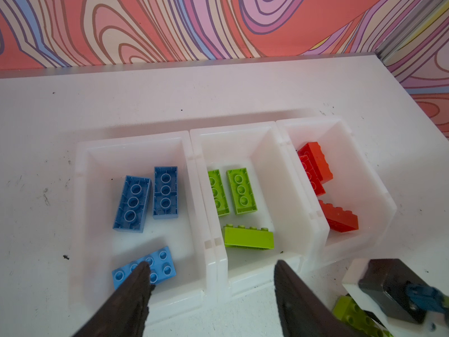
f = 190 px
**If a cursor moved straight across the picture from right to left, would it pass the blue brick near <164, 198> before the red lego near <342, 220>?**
No.

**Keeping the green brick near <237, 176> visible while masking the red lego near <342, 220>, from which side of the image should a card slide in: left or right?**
Right.

